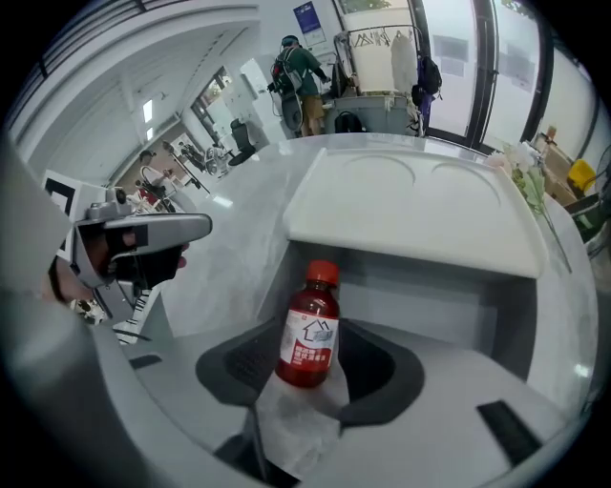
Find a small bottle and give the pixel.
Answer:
[310,328]

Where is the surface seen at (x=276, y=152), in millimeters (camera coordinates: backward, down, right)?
(-432, -328, -111)

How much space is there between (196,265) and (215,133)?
512.4cm

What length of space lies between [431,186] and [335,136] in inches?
15.51

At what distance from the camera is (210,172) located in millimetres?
3228

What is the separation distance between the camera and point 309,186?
0.444 ft

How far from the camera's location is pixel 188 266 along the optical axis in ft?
0.879

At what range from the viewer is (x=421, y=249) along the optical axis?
0.270ft

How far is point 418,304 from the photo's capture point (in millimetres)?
118

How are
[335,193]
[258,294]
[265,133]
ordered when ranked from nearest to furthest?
[335,193] → [258,294] → [265,133]

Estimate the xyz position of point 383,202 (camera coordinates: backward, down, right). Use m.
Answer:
(-0.111, -0.038, 0.062)

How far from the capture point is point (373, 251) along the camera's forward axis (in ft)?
0.310

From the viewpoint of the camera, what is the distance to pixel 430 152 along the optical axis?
242 mm

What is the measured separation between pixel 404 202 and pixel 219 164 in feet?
14.341

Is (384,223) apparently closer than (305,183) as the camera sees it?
Yes

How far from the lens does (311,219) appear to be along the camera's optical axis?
0.118m

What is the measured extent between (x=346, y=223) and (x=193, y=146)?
608.1 cm

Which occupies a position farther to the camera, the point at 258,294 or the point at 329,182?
the point at 258,294
